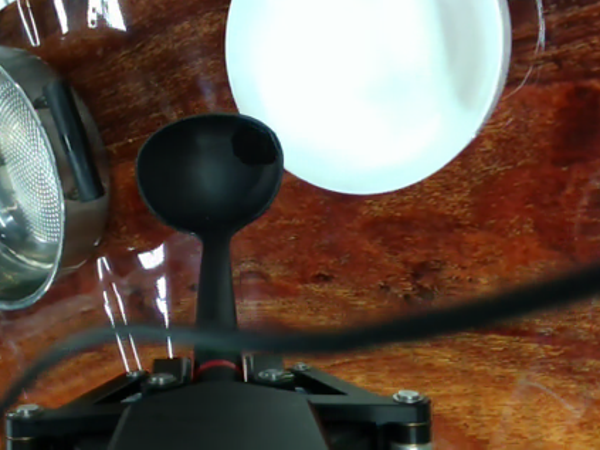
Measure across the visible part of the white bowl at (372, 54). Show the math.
Real size: about 18.5 cm
Edge pixels: (227, 66), (508, 66)
Size in pixels = 508 - 227 = 281 px
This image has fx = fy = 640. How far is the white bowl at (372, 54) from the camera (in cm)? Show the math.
Distance = focal length * real size / size in pixels = 640 * 18.5 / 281 = 42.1 cm
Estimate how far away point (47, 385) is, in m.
0.841
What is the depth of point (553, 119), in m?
0.421
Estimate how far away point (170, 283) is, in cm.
66.3
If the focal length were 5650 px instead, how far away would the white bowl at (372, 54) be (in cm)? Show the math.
Distance = focal length * real size / size in pixels = 5650 * 18.5 / 281 = 372.0 cm
